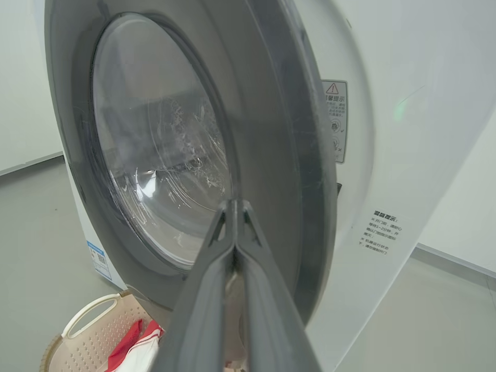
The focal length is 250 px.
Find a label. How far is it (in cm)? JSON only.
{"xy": [335, 87], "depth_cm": 23.9}
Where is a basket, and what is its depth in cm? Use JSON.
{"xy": [78, 350], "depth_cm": 43.7}
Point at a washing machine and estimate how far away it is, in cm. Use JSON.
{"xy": [316, 116], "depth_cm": 13.3}
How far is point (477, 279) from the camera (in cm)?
83.0
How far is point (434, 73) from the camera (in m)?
0.19
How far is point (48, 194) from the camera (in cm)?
100.3
